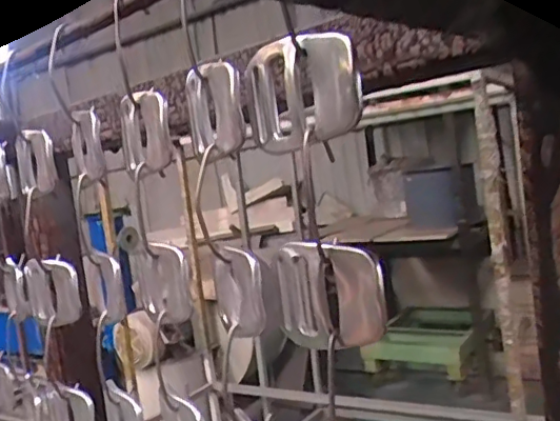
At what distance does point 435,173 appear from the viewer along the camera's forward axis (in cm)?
289.5

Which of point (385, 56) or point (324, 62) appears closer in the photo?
point (324, 62)

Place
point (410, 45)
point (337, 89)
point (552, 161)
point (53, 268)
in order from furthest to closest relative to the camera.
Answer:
point (53, 268) > point (410, 45) > point (552, 161) > point (337, 89)

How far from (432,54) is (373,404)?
8.822 feet

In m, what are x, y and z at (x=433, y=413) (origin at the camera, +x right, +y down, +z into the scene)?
(0.639, 0.845, 2.463)

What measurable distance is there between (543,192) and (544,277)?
0.094 ft

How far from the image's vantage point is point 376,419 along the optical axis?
9.117 ft

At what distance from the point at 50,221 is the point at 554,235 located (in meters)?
0.345

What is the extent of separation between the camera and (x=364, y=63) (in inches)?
9.13

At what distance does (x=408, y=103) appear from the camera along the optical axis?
203.7cm

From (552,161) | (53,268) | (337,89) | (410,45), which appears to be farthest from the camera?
(53,268)

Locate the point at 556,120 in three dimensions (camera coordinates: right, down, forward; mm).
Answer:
(86, -28, 183)

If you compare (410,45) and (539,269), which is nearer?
(539,269)

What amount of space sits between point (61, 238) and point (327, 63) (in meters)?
0.332

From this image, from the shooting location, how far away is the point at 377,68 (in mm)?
228

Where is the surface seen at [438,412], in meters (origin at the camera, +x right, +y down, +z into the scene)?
(0.643, 0.818, 2.397)

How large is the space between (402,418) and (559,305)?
260.8cm

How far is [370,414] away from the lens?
2.751 m

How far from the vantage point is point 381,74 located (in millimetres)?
228

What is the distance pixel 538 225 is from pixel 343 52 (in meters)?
0.095

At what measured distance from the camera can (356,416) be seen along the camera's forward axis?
2.795 metres

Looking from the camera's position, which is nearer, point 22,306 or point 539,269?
point 539,269

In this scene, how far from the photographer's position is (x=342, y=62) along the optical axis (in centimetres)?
14.6
